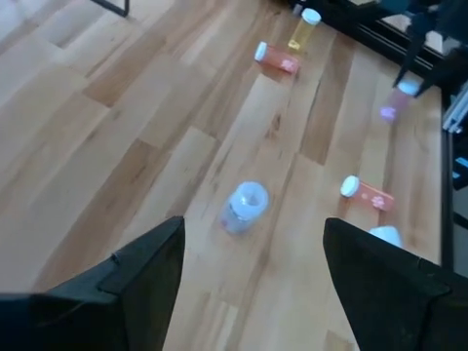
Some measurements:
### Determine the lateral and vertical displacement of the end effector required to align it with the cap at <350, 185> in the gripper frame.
Go 13.7 cm right and 8.9 cm down.

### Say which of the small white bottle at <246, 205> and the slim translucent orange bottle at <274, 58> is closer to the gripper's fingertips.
Looks like the small white bottle.

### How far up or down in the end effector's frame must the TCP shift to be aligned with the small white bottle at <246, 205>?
You'd move 6.7 cm down.

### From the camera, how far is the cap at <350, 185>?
The cap at <350, 185> sits about 39.6 cm away.

